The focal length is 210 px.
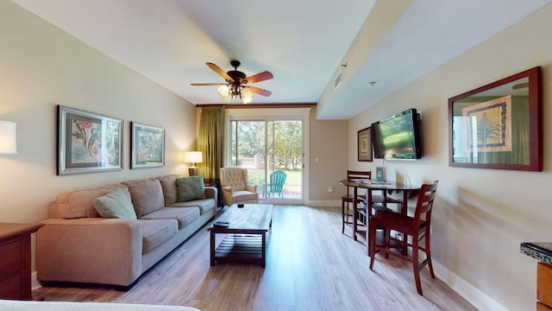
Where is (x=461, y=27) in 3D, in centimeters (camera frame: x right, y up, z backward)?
(132, 91, -152)

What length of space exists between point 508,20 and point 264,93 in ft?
8.01

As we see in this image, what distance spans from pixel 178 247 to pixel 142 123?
2.06 metres

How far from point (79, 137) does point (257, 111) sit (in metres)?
3.51

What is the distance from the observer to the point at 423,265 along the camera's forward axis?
2.02 metres

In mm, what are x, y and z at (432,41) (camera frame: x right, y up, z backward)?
(1254, 908, -1717)

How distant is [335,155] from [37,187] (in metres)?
4.99

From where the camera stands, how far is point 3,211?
1809 millimetres

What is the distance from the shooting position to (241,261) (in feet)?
8.14

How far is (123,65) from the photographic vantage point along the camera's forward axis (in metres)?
3.05

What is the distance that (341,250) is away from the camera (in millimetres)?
2834

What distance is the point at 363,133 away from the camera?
4.34m

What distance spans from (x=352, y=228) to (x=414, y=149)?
1719mm

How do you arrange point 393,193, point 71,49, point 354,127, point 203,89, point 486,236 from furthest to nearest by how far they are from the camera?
point 354,127, point 203,89, point 393,193, point 71,49, point 486,236

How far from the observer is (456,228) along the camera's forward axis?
6.67 feet

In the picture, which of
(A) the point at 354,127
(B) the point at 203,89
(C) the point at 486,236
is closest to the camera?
(C) the point at 486,236

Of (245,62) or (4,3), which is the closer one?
(4,3)

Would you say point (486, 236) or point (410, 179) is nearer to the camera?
point (486, 236)

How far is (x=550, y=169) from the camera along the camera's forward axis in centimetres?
132

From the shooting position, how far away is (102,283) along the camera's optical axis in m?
1.96

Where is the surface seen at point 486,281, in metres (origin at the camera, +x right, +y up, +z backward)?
(1.68, -1.00, -1.71)

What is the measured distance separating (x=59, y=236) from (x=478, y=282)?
3659 mm

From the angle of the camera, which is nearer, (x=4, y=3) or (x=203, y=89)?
(x=4, y=3)
